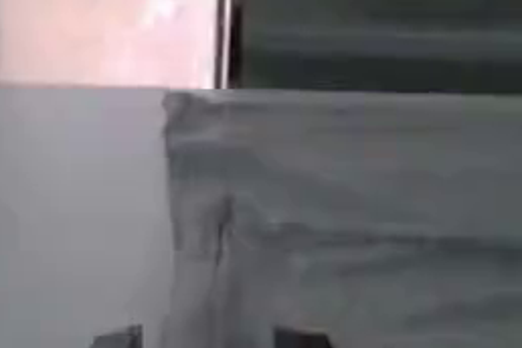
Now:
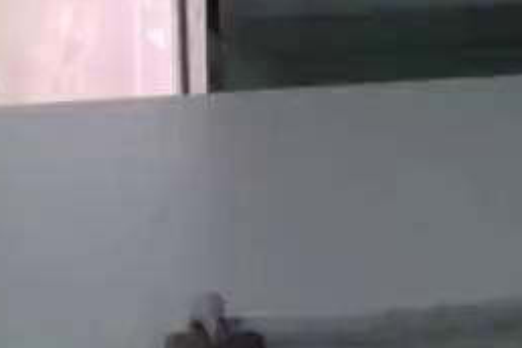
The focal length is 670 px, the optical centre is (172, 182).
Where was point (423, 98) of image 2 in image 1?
[369, 102]
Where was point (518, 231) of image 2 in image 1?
[396, 179]
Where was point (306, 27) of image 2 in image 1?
[332, 74]
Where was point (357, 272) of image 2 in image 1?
[269, 189]
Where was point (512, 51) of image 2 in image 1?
out of view
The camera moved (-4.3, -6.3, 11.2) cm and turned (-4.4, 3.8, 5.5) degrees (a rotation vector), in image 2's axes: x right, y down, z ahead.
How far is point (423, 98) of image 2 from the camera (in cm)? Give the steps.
In image 1: (369, 102)
Lens distortion: small
Without the rotation = (369, 102) rotated by (4.4, -3.8, -5.5) degrees = (313, 35)
Shift in x = 313 - 423 = -110 px
Pixels from centre = 313 - 172 = 141 px
Depth = (focal length × move right - pixels from centre × move ahead) / shift = (670 × (-4.3) - 141 × 11.2) / (-110) = (-2881 - 1579.2) / (-110) = -4460.2 / (-110) = 40.5 cm
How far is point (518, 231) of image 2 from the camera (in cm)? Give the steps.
In image 1: (396, 179)
Lens distortion: small
Without the rotation = (396, 179) rotated by (4.4, -3.8, -5.5) degrees = (345, 109)
Shift in x = 345 - 518 = -173 px
Pixels from centre = 345 - 172 = 173 px
Depth = (focal length × move right - pixels from centre × move ahead) / shift = (670 × (-4.3) - 173 × 11.2) / (-173) = (-2881 - 1937.6) / (-173) = -4818.6 / (-173) = 27.9 cm
